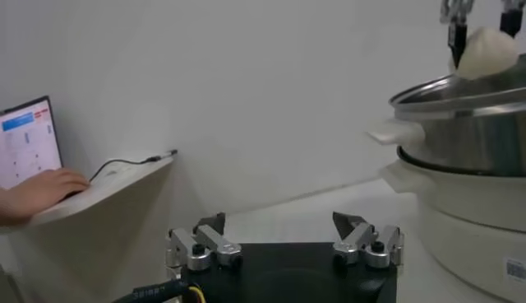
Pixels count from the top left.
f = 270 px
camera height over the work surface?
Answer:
10.5 inches
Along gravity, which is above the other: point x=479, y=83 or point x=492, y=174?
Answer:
point x=479, y=83
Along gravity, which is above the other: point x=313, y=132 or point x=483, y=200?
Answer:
point x=313, y=132
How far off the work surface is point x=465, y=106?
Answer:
8.4 inches
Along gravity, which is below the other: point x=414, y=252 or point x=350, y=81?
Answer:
point x=414, y=252
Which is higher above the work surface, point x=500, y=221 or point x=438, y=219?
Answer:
point x=500, y=221
